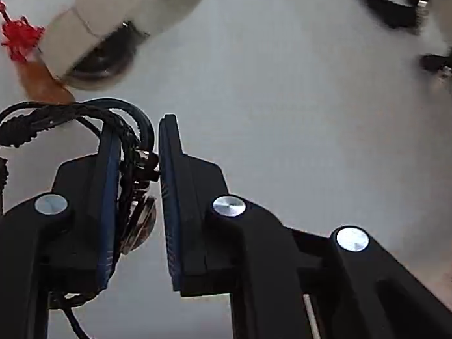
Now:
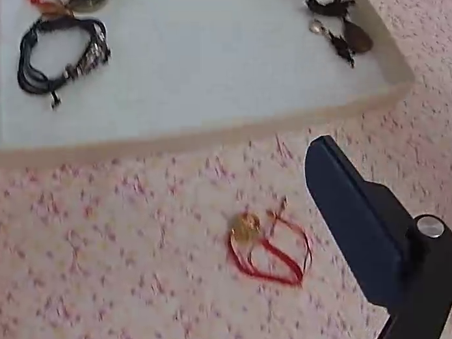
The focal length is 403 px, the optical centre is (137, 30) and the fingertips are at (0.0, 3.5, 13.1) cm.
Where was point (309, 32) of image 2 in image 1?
[426, 103]
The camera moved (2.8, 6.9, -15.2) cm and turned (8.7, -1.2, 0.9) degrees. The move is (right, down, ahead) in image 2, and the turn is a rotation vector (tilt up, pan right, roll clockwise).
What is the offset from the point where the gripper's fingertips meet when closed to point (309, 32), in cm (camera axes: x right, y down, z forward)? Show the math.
Same point in image 1: (426, 103)
Lens distortion: too large to triangulate
Estimated depth ≈ 33.9 cm
Right of the camera ≈ 15.4 cm
Down from the camera ≈ 0.2 cm
From the fingertips = (right, down, depth) − fingertips = (15.4, 0.2, 33.9) − (0.0, 3.5, 13.1) = (15.4, -3.3, 20.8) cm
Is that point where the fingertips would close? no
